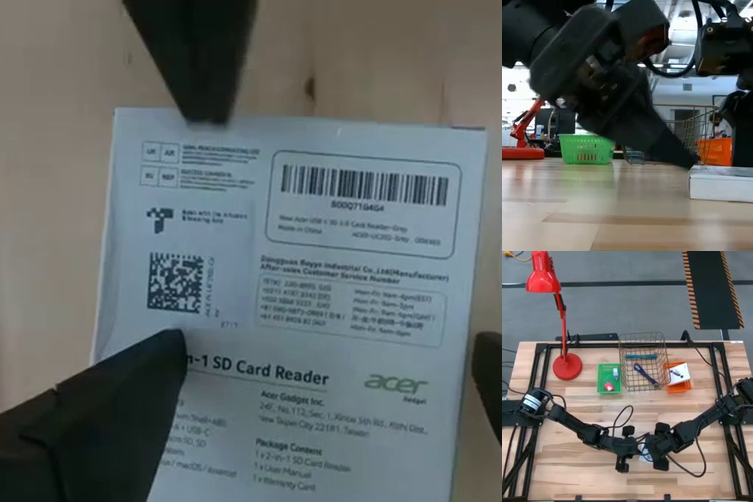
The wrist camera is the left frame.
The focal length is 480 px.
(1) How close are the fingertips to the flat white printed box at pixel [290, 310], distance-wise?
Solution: ~0.013 meters
